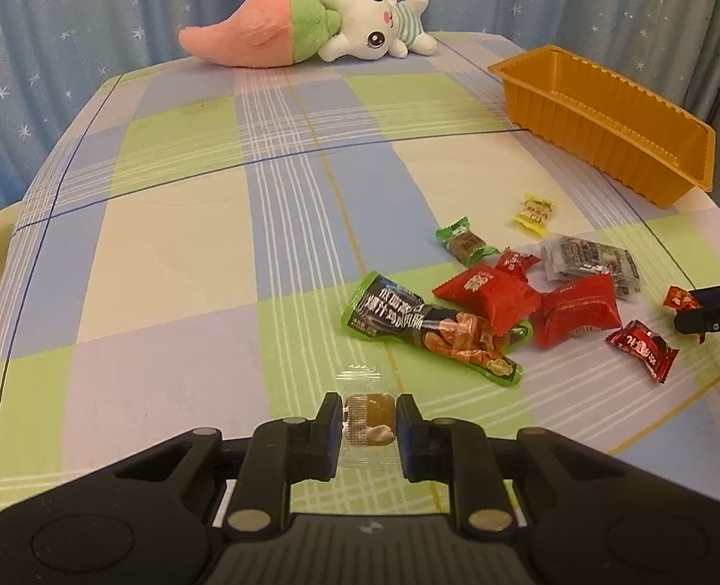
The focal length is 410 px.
pixel (682, 208) depth value: 35.6 centimetres
the long green packet at pixel (426, 328) z distance from camera: 23.8 centimetres
depth to the green candy at pixel (462, 240): 29.6 centimetres
pixel (231, 264) distance from lens: 29.9 centimetres
closer to viewer pixel (171, 333) vs pixel (388, 243): Pixel (171, 333)
the green candy at pixel (462, 240) → the long green packet at pixel (426, 328) length: 9.1 centimetres
pixel (210, 478)/pixel (648, 267) closer to camera: Pixel (210, 478)
